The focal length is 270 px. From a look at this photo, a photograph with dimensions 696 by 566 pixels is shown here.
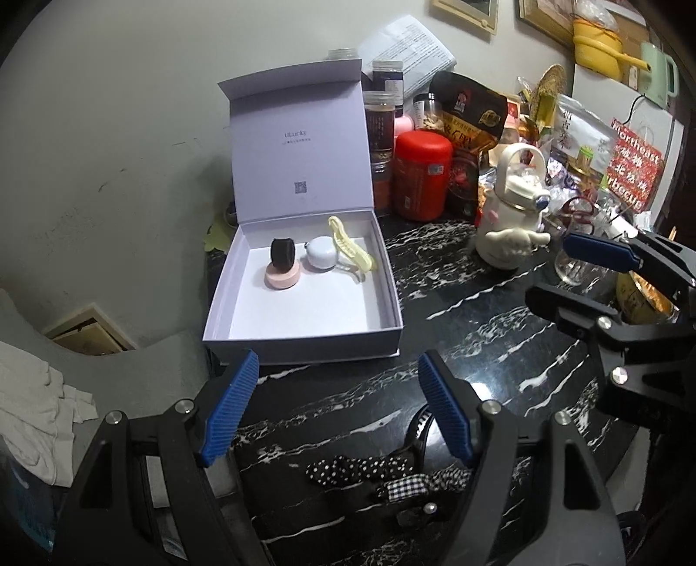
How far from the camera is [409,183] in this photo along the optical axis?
1.397 feet

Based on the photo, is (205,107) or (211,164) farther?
(211,164)

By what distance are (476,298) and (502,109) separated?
0.978ft

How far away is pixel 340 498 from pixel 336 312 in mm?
230

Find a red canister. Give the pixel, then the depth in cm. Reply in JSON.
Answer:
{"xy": [422, 173], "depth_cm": 40.1}

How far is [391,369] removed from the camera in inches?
11.48

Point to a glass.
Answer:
(573, 270)

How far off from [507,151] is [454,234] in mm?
196

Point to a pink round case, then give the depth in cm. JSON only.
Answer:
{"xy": [283, 276], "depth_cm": 37.1}

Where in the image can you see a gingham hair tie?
(409, 487)

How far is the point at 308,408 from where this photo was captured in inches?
10.49

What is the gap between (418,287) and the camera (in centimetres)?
37.2

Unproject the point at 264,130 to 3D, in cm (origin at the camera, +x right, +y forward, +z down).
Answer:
(-12.0, 37.0, -23.8)

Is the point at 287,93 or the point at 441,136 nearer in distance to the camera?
the point at 287,93

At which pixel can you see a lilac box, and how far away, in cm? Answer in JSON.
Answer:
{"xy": [304, 343], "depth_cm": 27.1}

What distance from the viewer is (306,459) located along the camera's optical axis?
0.227 metres

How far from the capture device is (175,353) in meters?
0.634

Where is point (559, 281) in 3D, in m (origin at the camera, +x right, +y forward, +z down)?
(0.384, 0.350, 0.005)

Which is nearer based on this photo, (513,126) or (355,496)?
(355,496)

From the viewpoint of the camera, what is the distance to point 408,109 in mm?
449

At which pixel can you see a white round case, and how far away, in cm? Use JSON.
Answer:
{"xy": [323, 257], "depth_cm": 38.3}

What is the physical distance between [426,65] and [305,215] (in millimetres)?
425

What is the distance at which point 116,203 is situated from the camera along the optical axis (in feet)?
1.364
